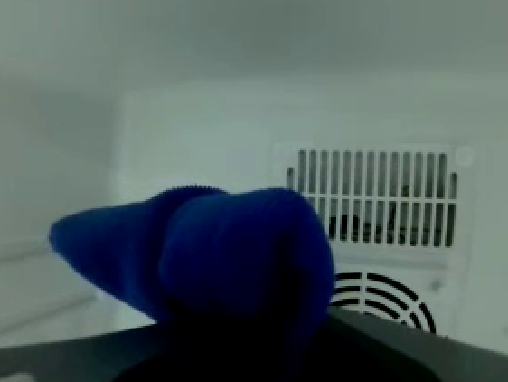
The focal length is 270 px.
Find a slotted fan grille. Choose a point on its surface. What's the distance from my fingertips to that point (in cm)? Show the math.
Where the fingertips would meet: at (272, 298), depth: about 10.7 cm
Slotted fan grille: at (369, 196), depth: about 13.3 cm
Ahead = object depth - fingertip depth = 13.3 - 10.7 = 2.6 cm
Right of the fingertips: about 4.7 cm
Down from the fingertips: about -4.0 cm
Distance = sqrt(ahead^2 + right^2 + down^2) = sqrt(2.6^2 + 4.7^2 + (-4.0)^2) = 6.7 cm
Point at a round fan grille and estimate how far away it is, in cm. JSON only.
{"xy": [366, 292], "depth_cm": 12.4}
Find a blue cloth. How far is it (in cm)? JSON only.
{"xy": [197, 257], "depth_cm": 7.2}
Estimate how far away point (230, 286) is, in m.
0.07
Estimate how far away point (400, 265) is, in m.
0.13
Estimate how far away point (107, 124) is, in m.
0.17
